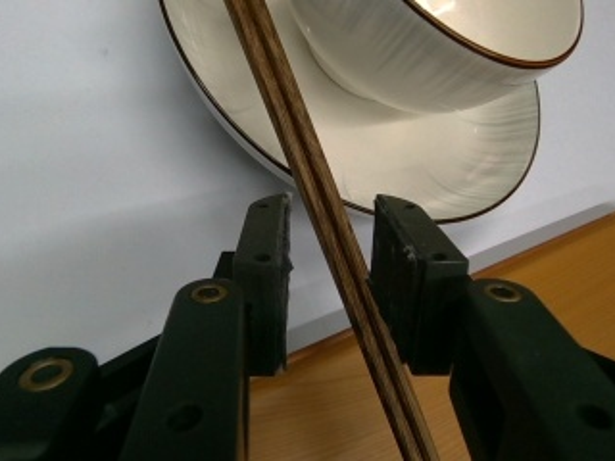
**Question:** Depth reading at the point at (x=408, y=171)?
**Answer:** 18.0 centimeters

**Question:** Not the pixel distance, the real one: how far is the point at (x=369, y=206) from the point at (x=298, y=281)?
**Answer:** 4.1 centimeters

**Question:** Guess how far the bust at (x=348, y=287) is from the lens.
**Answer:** bust not visible

**Question:** From the camera, how far is the chopsticks at (x=319, y=202)?
**Answer:** 10.8 centimeters

